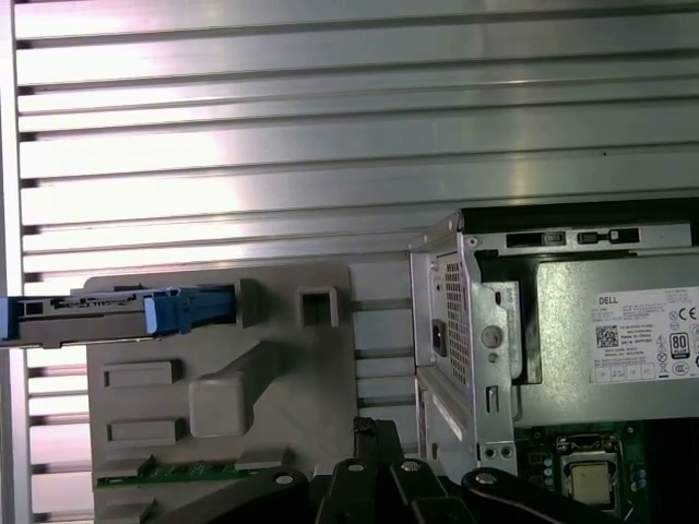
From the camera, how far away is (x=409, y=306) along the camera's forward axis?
1.175ft

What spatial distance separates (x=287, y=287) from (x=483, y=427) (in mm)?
208

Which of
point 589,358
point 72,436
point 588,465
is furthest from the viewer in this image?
point 72,436

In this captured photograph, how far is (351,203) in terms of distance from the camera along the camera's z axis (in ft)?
1.183

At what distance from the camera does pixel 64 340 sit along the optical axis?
7.94 inches

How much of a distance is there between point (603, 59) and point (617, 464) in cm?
33.3

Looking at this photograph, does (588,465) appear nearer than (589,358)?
No

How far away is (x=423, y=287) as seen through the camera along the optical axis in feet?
1.135

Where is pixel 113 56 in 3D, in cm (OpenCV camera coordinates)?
(-20.1, -18.0, 36.3)

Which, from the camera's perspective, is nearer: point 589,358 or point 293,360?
point 589,358

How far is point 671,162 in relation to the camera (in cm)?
36.3

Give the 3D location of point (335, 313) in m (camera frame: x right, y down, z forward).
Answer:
(-0.010, 0.034, 0.313)

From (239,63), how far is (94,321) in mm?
257

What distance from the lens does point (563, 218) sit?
19.0cm

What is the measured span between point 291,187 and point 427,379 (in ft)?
0.616

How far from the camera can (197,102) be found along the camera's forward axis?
1.189 feet

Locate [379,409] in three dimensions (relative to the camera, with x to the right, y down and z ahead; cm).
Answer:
(2.4, 11.7, 35.5)

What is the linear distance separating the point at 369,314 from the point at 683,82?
13.12 inches

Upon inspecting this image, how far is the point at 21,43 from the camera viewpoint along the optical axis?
14.35 inches

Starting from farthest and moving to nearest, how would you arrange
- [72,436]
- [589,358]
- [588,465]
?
1. [72,436]
2. [588,465]
3. [589,358]

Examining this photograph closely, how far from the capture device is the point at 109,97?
363 mm

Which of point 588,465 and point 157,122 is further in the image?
point 157,122

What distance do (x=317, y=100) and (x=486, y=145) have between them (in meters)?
0.148
